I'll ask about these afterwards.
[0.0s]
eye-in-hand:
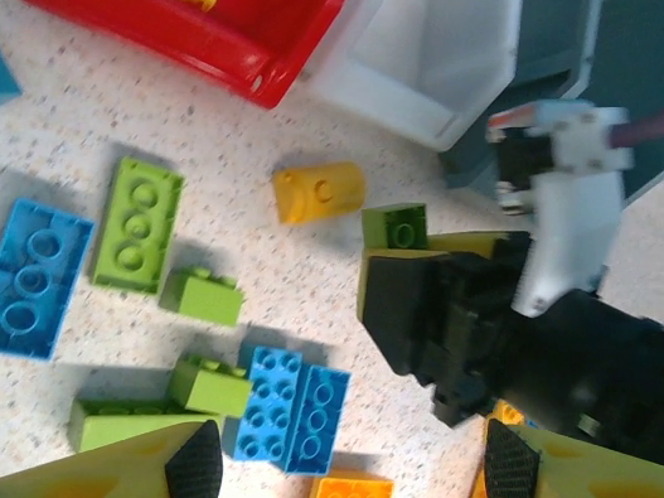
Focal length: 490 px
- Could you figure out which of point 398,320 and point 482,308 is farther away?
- Point 398,320.
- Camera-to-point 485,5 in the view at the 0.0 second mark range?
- 13.2in.
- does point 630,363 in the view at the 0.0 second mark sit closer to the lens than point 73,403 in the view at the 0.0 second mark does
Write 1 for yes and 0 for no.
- 1
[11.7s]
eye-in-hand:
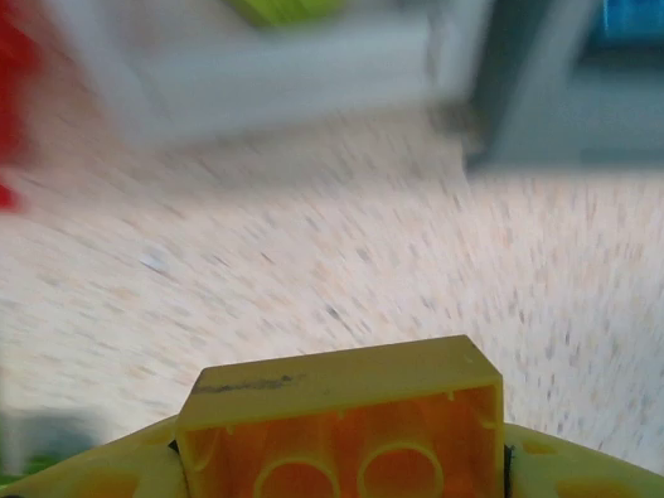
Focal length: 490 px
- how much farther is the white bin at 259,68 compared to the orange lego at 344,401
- 3.1in.
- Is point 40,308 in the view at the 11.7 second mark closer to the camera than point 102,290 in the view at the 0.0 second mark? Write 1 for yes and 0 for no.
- 1
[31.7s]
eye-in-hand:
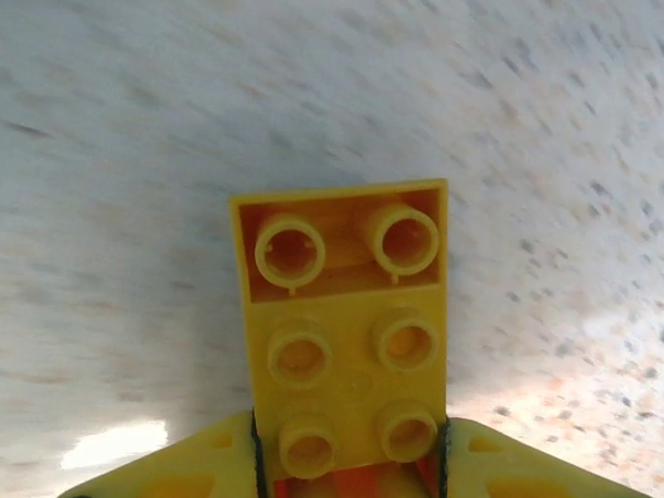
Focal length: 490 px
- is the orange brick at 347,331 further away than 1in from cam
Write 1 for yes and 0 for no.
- 1
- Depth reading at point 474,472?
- 2.6in.
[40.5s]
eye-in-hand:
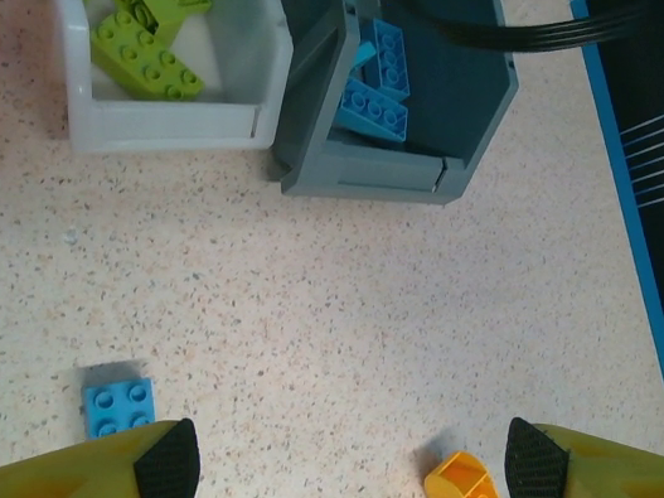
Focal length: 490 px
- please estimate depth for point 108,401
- 9.7in.
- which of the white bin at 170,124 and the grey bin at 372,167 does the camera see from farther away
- The grey bin.
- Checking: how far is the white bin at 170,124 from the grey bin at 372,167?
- 5.1in.
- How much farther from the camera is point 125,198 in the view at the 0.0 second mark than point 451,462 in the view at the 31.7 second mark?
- 6.8in.
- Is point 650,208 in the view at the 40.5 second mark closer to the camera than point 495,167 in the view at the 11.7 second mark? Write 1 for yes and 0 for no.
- 0
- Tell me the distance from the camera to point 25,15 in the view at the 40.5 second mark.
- 11.5in.
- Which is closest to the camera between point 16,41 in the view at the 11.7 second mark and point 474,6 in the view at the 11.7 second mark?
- Point 474,6 in the view at the 11.7 second mark.
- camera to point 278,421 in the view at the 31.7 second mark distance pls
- 3.1in.
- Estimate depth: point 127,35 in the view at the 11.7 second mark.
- 5.7in.
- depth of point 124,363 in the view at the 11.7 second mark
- 7.5in.
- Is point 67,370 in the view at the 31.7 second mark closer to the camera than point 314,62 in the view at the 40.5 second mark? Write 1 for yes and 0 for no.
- 1
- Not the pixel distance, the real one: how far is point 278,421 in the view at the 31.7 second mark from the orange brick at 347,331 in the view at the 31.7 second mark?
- 0.7in.
